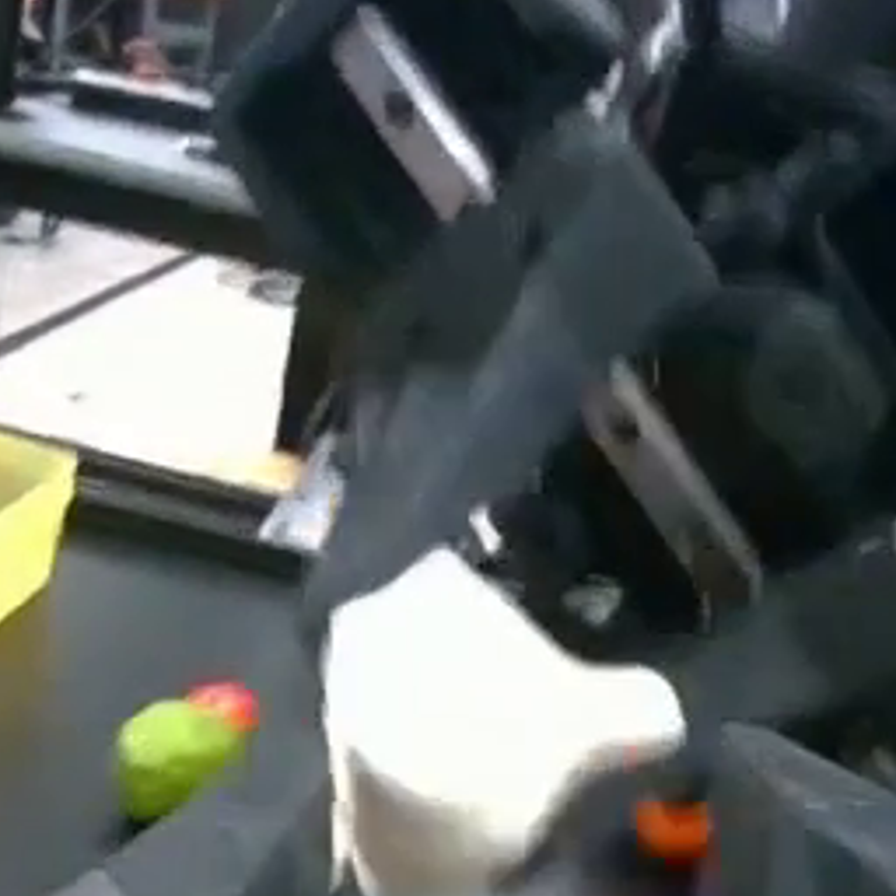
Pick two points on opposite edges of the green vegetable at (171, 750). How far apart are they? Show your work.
Actual size ≈ 4.7 cm
Edges: (120, 789), (220, 714)
Size in the image = √((220 − 120)² + (789 − 714)²) = 125 px
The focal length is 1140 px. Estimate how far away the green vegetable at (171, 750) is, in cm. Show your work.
Distance = focal length × actual size / size in the image = 1140 × 4.7 / 125 = 42.9 cm
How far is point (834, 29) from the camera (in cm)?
20.9
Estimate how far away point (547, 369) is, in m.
0.141
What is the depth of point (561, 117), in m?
0.172
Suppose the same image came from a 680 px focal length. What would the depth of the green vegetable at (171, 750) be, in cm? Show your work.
Distance = focal length × actual size / size in the image = 680 × 4.7 / 125 = 25.6 cm
